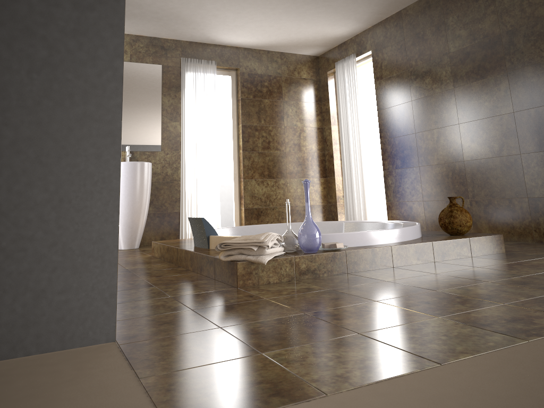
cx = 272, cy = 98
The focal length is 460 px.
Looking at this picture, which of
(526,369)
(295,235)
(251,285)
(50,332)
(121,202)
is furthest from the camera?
(121,202)

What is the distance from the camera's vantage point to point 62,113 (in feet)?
5.07

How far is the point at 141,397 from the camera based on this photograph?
3.36ft

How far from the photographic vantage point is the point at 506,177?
395 centimetres

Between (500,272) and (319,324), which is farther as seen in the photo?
(500,272)

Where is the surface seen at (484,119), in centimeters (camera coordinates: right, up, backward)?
(193, -19, -417)

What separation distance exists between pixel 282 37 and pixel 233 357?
496 cm

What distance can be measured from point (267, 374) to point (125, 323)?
0.78m

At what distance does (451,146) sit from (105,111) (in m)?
3.74

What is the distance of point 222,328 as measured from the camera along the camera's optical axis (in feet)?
5.11

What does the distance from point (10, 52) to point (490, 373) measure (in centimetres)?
165

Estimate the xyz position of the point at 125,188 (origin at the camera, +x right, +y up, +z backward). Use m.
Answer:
(-1.53, -0.94, -4.81)

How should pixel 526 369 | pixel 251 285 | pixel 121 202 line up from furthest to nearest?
pixel 121 202 → pixel 251 285 → pixel 526 369

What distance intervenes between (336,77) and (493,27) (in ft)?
7.99

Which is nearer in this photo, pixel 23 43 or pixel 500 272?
pixel 23 43

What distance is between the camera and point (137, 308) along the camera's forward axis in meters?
1.94

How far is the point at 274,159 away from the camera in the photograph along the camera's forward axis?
20.1 ft

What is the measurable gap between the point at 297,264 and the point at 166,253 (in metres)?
1.51

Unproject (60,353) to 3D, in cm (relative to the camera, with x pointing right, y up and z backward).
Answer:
(-63, -76, -137)

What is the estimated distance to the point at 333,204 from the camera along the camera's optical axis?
625cm

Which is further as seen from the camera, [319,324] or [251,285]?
[251,285]

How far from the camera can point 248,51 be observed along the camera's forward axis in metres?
6.31

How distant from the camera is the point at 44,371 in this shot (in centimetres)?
122
